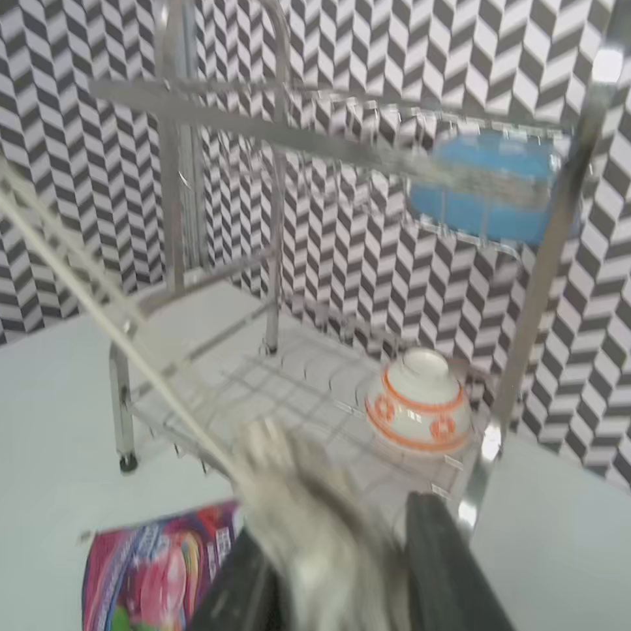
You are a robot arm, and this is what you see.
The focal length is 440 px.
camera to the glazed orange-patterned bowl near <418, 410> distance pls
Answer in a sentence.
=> Along the camera's viewing axis, the glazed orange-patterned bowl near <418, 410> is 41.9 cm out.
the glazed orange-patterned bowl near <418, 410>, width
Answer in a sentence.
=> The glazed orange-patterned bowl near <418, 410> is roughly 9.6 cm across.
